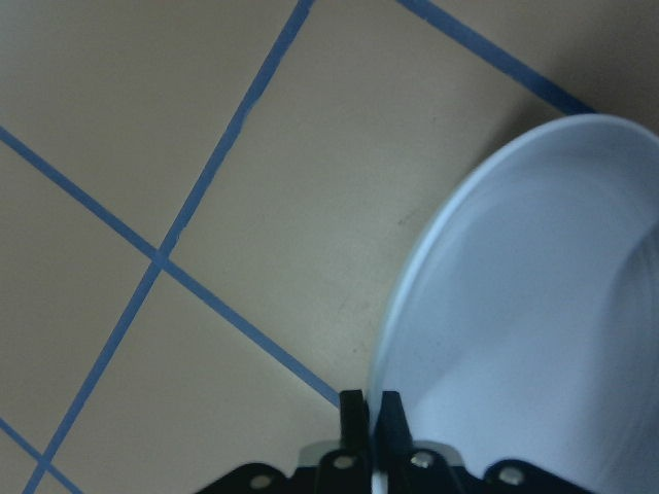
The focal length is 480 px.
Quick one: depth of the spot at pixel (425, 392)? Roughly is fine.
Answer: 20 centimeters
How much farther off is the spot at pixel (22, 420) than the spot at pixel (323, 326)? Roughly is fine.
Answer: 10 centimeters
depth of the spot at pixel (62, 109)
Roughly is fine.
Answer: 36 centimeters
